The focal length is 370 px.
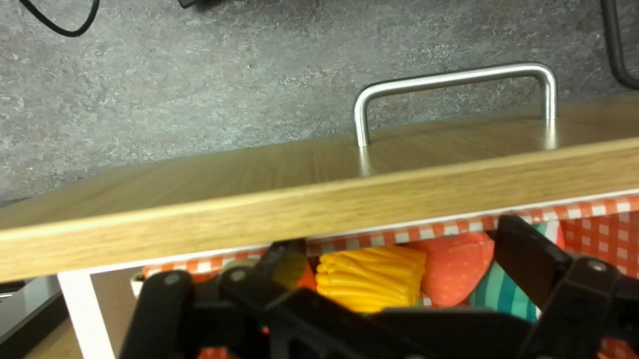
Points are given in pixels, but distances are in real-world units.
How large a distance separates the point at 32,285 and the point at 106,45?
0.735m

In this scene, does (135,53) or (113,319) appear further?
(135,53)

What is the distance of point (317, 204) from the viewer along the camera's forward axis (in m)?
0.130

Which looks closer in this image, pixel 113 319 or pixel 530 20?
pixel 113 319

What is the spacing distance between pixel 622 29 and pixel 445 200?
113.2cm

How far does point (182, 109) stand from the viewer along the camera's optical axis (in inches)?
36.27

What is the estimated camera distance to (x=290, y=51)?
0.903m

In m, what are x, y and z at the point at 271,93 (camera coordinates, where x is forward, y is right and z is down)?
(0.921, -0.125, -0.217)

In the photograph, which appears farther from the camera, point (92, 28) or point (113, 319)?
point (92, 28)

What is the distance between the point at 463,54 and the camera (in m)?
0.922

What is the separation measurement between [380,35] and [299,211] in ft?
2.854

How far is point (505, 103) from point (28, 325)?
1.017 meters

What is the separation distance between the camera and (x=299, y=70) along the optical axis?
912 millimetres

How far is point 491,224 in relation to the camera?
157 mm

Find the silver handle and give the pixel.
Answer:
[457,77]

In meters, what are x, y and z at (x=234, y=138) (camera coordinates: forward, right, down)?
(0.940, -0.221, -0.107)

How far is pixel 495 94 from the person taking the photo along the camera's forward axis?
3.093 feet

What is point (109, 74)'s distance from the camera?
89.9 cm
